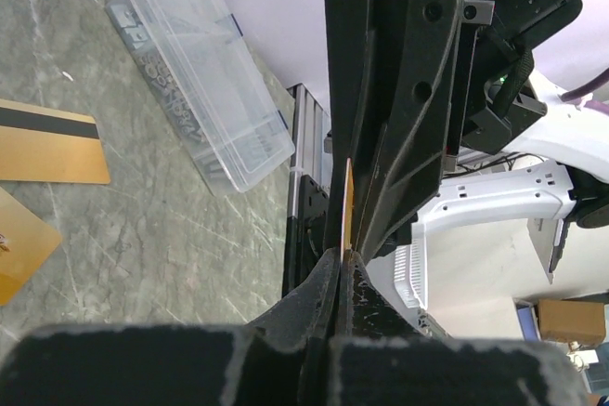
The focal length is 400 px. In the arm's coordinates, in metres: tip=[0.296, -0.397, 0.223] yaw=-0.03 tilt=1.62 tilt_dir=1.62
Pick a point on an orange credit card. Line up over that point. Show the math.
Orange credit card: at (13, 241)
Where the gripper would land: (27, 365)
Gap right in the image ≈ -0.044 m
Gap up in the image ≈ 0.057 m
Image right, in the arm's axes = (cos(yaw), sin(yaw)) = (cos(-0.03), sin(-0.03)) = (1.000, -0.030)
Image up, in the arm's axes = (-sin(yaw), cos(yaw)) = (0.030, 1.000)
Move = gap right × image right + gap up × image up = -0.044 × (1.000, -0.030) + 0.057 × (0.030, 1.000) = (-0.042, 0.058) m
Target = tip + move = (0.296, -0.397) + (-0.042, 0.058) = (0.254, -0.339) m
Distance to move = √((-0.042)² + 0.058²) = 0.072 m
Lined up before the move (within 0.02 m)? 0.072 ≥ 0.02, so no
